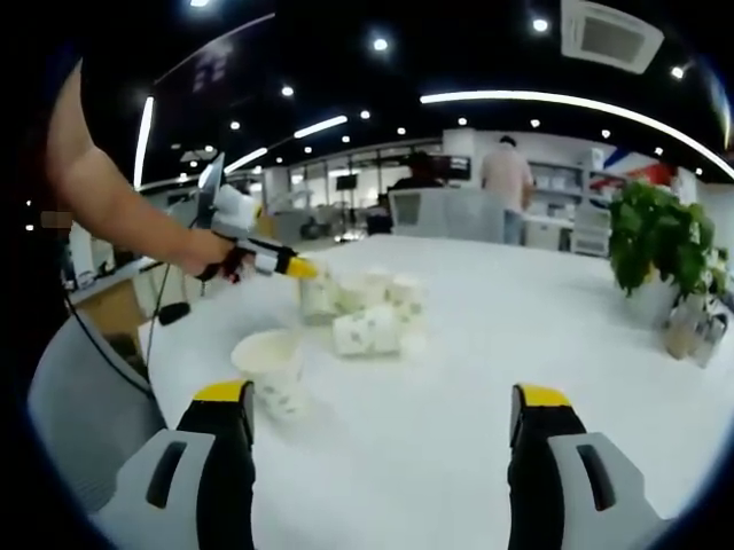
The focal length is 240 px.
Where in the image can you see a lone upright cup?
(271, 369)

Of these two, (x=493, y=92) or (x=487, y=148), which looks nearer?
(x=493, y=92)

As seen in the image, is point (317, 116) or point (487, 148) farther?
point (487, 148)

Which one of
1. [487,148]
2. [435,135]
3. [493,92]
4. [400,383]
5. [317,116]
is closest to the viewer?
[400,383]

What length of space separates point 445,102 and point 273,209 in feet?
14.495

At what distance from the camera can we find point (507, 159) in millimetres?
1893

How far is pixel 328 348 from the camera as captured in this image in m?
0.349

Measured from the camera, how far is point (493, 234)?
1.012 meters

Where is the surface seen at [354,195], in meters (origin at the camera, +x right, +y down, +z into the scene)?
(-0.557, -2.023, 5.614)

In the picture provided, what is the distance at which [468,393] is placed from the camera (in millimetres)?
246

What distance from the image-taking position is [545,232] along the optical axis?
7.209 ft

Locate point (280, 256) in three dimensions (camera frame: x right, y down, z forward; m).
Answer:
(-0.144, -0.034, 0.338)

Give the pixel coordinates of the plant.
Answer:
[655, 248]

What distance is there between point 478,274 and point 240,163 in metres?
6.274

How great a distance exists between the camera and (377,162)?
5.349 meters

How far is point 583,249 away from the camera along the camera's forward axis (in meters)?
1.924

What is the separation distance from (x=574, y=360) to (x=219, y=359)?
543mm

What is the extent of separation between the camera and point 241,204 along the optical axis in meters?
0.304

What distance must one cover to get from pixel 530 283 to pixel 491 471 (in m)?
0.531
